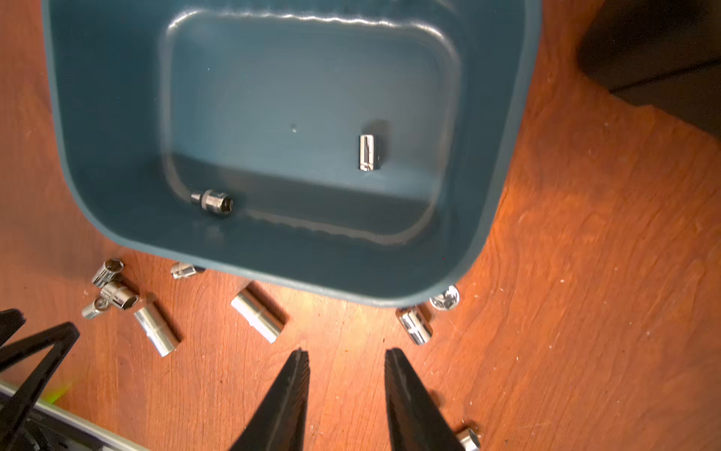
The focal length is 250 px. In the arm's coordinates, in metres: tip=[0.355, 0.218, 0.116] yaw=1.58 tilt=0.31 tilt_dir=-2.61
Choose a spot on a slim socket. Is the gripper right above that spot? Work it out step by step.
Slim socket: at (244, 303)
Spot straight below the gripper: (364, 312)
Error right in the picture ≈ -0.106 m
Error up in the picture ≈ -0.033 m (measured parallel to the ground, though from here the point appears above the landing spot)
Picture right, in the arm's axes = (cos(yaw), sin(yaw)) = (cos(1.58), sin(1.58)) = (-0.009, 1.000)
Picture up, in the arm's axes = (-sin(yaw), cos(yaw)) = (-1.000, -0.009)
Move = error right × picture right + error up × picture up = -0.106 × (-0.009, 1.000) + (-0.033) × (-1.000, -0.009) = (0.034, -0.106) m
New position = tip + move = (0.355, 0.218) + (0.034, -0.106) = (0.389, 0.112) m
Length of the move = √(0.034² + (-0.106)²) = 0.111 m
Lined up (within 0.02 m)? 0.111 ≥ 0.02, so no
